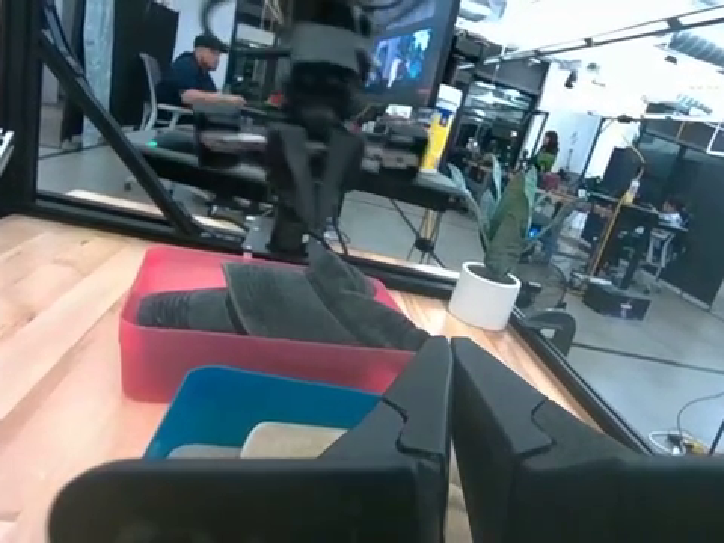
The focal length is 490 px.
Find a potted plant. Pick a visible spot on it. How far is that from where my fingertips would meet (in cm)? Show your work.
Where the fingertips would meet: at (454, 357), depth ≈ 10.9 cm
Potted plant: at (489, 285), depth ≈ 71.3 cm
Ahead = object depth − fingertip depth = 71.3 − 10.9 = 60.4 cm
Right of the fingertips ≈ 10.9 cm
Down from the fingertips ≈ -0.1 cm
Distance = √(ahead² + right² + down²) = √(60.4² + 10.9² + (-0.1)²) = 61.4 cm
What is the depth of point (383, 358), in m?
0.39
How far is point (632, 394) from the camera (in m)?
2.75
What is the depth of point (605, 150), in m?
4.52
